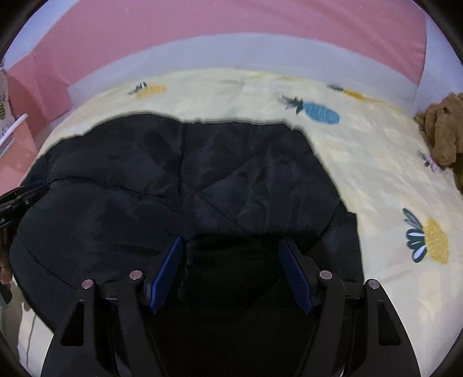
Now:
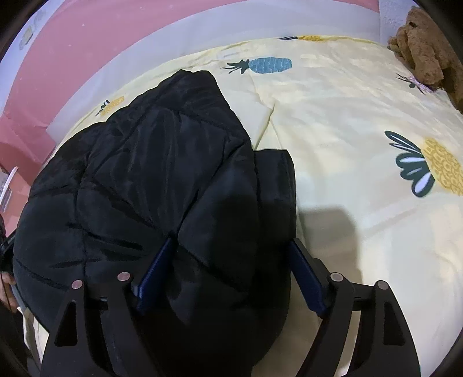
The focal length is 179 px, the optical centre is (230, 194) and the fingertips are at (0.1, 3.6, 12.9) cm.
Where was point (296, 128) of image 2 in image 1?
[348, 191]
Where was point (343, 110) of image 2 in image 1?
[378, 182]
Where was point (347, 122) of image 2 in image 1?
[380, 195]
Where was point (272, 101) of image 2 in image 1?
[327, 156]
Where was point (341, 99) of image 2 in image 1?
[376, 169]
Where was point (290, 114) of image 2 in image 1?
[342, 174]
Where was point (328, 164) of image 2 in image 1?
[365, 227]
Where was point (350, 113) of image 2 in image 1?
[382, 187]
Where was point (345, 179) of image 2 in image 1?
[374, 242]
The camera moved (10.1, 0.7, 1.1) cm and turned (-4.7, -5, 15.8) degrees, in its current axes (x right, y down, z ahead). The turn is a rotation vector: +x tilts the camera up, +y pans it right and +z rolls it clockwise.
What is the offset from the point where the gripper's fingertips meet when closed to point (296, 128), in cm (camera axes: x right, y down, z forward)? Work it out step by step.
In image 1: (348, 191)
Lens distortion: too large to triangulate
Depth ≈ 19.3 cm
Right of the camera ≈ 8.0 cm
Down from the camera ≈ -7.9 cm
From the fingertips = (right, down, depth) − fingertips = (8.0, -7.9, 19.3) − (0.1, 3.6, 12.9) = (7.9, -11.5, 6.4) cm
Between the fingers? no
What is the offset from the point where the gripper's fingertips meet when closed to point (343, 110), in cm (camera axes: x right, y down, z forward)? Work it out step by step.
In image 1: (378, 182)
Lens distortion: too large to triangulate
Depth ≈ 19.4 cm
Right of the camera ≈ 16.1 cm
Down from the camera ≈ -12.0 cm
From the fingertips = (right, down, depth) − fingertips = (16.1, -12.0, 19.4) − (0.1, 3.6, 12.9) = (16.0, -15.6, 6.5) cm
Between the fingers? no
